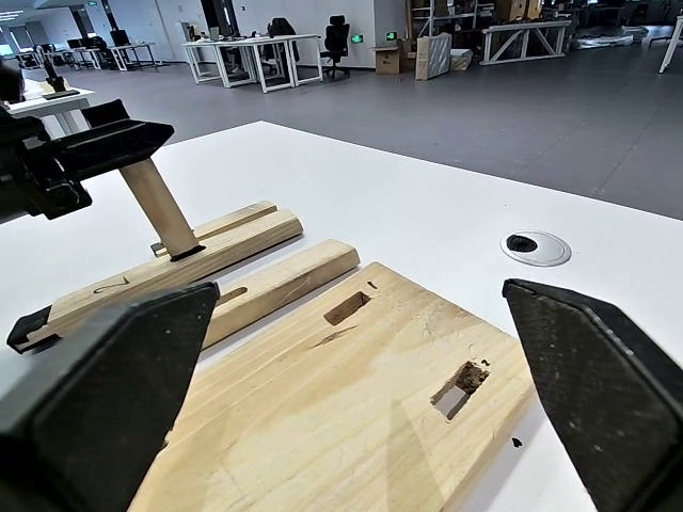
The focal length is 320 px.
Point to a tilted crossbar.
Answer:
(161, 206)

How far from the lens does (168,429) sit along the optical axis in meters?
0.071

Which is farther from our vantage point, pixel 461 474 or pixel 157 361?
pixel 461 474

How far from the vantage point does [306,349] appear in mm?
196

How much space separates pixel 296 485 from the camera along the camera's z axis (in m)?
0.139

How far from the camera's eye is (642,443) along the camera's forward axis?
0.051m

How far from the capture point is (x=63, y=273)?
330 millimetres

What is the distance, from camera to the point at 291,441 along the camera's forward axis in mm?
153

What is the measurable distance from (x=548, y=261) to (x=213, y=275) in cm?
30.1

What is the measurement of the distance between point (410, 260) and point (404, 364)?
136 mm

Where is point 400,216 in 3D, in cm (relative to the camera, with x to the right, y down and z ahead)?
(5.4, -6.4, 36.7)

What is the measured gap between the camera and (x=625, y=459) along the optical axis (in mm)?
54

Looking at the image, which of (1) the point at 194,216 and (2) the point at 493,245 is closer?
(2) the point at 493,245

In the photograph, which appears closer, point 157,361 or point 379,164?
point 157,361

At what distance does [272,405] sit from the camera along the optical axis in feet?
0.554

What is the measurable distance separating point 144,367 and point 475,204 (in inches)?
14.50

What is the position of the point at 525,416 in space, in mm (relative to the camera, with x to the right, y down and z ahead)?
(94, 79, 178)

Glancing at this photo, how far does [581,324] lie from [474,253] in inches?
9.63
